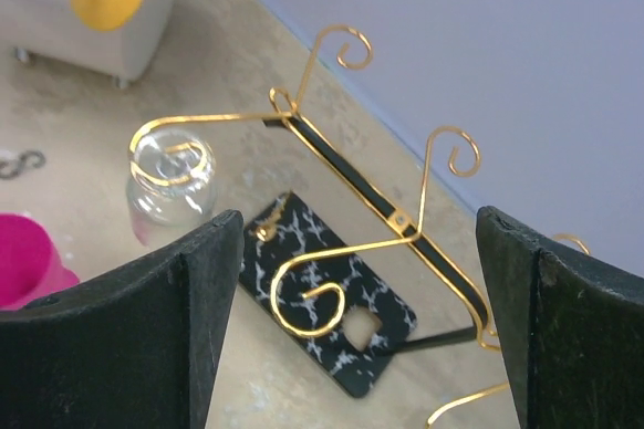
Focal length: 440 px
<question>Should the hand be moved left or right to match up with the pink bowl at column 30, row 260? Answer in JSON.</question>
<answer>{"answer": "left"}</answer>
